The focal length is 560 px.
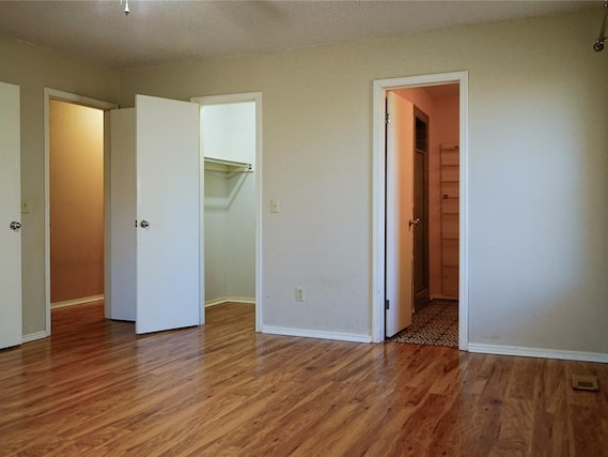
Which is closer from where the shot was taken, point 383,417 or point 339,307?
point 383,417

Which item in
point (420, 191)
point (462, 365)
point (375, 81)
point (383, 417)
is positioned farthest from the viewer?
point (420, 191)

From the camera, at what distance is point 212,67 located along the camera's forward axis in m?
5.03

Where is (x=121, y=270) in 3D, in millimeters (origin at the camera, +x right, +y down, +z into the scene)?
(-1743, 397, 5349)

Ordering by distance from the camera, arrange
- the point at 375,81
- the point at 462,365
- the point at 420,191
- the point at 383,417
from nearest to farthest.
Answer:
the point at 383,417
the point at 462,365
the point at 375,81
the point at 420,191

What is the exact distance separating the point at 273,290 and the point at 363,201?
1109mm

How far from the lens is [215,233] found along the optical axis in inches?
248

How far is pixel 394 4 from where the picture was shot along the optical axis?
3702 millimetres

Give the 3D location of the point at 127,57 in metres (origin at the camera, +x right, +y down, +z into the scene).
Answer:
(-1.56, -1.52, 4.98)

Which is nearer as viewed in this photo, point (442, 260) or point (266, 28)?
point (266, 28)

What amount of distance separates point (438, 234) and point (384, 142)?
9.44 ft

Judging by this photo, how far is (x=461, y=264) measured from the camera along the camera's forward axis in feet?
13.5

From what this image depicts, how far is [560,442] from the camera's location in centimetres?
247

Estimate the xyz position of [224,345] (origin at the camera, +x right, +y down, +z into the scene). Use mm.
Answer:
(-609, 896, 4326)

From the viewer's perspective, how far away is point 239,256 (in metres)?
6.43

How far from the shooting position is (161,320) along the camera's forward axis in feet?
15.9

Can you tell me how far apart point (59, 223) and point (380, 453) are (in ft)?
16.3

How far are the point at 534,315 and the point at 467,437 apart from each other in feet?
5.66

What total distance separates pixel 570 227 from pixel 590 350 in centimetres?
84

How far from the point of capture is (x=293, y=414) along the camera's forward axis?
9.21 feet

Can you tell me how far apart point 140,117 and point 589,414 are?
3843 millimetres

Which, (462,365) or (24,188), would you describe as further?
(24,188)

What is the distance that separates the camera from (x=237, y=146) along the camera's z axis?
20.9 ft
